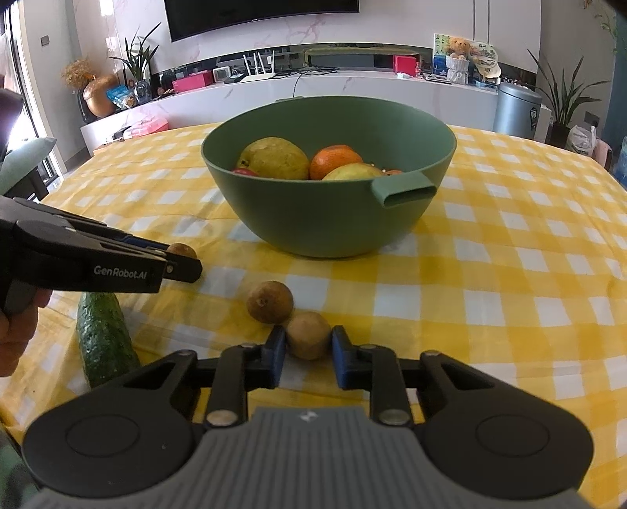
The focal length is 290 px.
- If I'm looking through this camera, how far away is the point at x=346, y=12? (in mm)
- 1180 mm
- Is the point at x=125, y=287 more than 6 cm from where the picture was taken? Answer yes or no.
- yes
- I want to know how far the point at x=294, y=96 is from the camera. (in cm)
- 145.9 cm
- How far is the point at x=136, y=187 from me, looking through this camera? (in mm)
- 345 mm
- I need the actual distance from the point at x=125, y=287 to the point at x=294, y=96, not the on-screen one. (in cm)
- 163.7 cm
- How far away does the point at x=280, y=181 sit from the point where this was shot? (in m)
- 0.144 m
